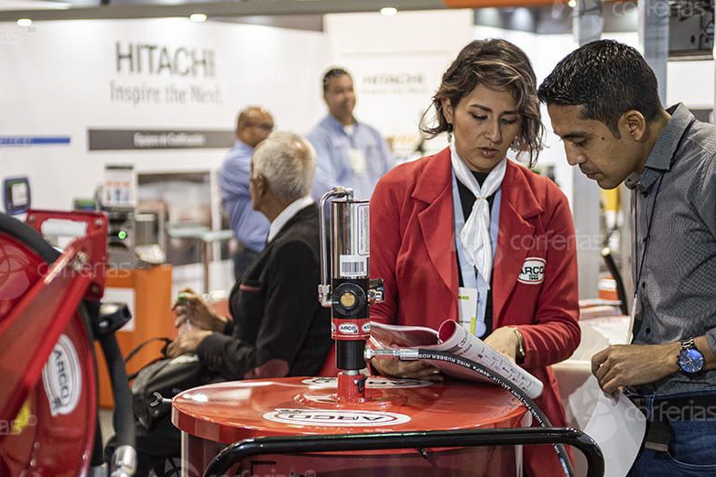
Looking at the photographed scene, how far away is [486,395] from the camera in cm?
211

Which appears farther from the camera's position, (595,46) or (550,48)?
(550,48)

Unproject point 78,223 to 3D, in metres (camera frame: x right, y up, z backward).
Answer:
(-0.46, 0.02, -1.58)

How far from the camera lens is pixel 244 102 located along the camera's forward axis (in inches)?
371

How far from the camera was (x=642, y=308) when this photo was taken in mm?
2183

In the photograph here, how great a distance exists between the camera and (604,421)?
7.02 feet

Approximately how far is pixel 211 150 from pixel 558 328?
7107 millimetres

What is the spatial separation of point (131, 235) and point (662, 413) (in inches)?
192

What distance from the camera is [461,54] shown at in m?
2.35

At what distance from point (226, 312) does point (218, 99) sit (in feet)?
14.6

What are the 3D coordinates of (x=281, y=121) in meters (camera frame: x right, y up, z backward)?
(-0.76, 1.17, -9.82)

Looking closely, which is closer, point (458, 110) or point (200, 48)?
point (458, 110)

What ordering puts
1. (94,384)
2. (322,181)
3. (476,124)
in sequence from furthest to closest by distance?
(322,181)
(476,124)
(94,384)

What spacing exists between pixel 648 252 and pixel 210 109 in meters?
7.30

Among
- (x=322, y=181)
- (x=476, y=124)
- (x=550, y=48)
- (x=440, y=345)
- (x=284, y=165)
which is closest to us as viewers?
(x=440, y=345)

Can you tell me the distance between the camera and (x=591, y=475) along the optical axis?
6.07 ft

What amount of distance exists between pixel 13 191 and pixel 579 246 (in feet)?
7.33

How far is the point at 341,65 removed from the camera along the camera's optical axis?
32.1 feet

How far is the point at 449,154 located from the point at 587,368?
0.95 meters

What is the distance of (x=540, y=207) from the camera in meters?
2.35

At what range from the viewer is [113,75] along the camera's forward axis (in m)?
7.92

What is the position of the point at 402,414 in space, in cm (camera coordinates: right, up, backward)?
(8, -34, -191)

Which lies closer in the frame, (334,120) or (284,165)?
(284,165)
